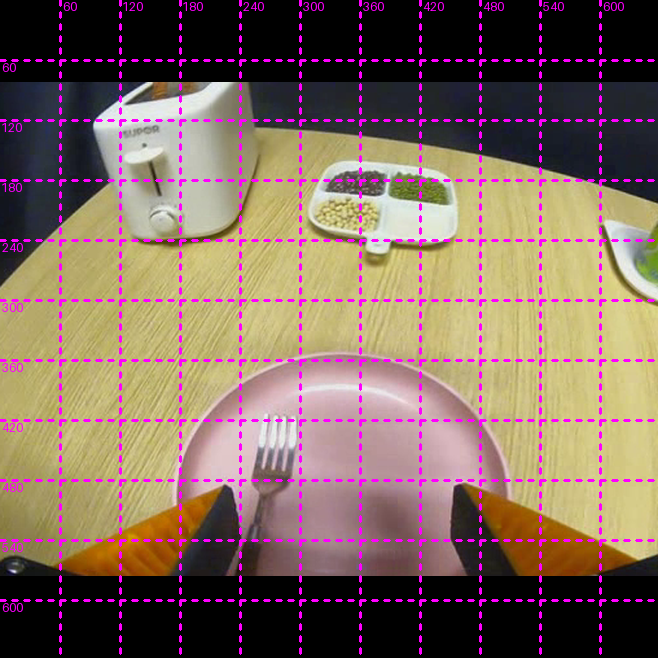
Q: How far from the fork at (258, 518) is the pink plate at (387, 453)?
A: 9.4 cm
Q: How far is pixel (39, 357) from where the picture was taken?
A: 32.2 cm
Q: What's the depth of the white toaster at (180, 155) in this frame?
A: 33.5 cm
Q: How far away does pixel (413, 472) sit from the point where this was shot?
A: 24.9 cm
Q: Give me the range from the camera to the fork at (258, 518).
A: 22.9 cm
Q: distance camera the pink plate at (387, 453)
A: 25.9 cm
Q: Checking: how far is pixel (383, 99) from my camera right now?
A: 61.9 cm
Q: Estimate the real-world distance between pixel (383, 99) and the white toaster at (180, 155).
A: 44.9 cm
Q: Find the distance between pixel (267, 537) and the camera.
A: 22.2 cm
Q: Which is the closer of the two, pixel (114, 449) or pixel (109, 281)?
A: pixel (114, 449)
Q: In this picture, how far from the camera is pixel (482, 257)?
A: 40.3 cm
